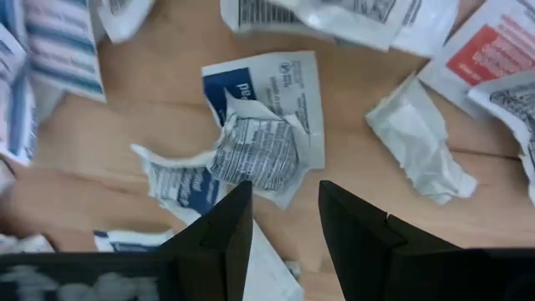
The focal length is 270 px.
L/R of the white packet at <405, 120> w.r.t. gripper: right
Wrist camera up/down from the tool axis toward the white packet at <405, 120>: up
